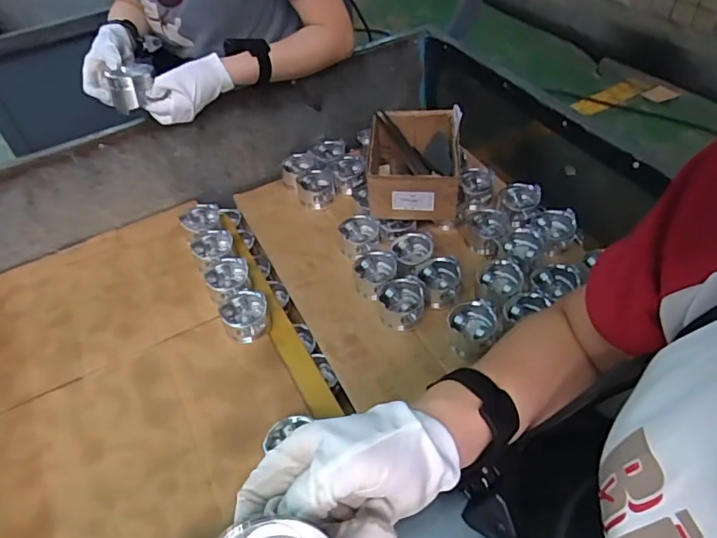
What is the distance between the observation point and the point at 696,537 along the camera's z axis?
240mm

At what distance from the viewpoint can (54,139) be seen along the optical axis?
1.414m

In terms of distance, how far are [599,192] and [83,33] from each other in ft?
5.231

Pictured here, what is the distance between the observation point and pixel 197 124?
0.955 meters

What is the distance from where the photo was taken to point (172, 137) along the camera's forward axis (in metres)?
0.951

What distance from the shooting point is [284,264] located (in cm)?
92.5

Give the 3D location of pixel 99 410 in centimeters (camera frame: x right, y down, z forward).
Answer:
(-37.7, 20.6, 75.4)

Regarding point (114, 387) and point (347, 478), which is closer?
point (347, 478)

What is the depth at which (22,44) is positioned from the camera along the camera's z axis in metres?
1.237

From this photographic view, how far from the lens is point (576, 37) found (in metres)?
2.298

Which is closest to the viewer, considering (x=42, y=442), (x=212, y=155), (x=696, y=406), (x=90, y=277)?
(x=696, y=406)

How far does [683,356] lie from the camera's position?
0.844ft

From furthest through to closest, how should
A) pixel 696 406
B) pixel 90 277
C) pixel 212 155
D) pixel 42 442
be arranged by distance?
pixel 212 155 > pixel 90 277 > pixel 42 442 > pixel 696 406

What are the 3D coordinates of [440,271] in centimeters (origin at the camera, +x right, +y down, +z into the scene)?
(13.4, 0.3, 85.7)

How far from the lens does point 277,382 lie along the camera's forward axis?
0.762 m

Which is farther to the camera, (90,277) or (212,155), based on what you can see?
(212,155)

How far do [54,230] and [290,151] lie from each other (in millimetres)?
467

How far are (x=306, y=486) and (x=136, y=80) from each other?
0.741m

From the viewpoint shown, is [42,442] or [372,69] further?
[372,69]

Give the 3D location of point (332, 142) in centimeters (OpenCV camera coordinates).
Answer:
(-5.4, -26.5, 110.2)

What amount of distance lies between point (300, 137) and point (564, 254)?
21.87 inches

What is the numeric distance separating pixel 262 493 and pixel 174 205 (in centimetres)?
84.1

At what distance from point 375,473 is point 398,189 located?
2.067 ft
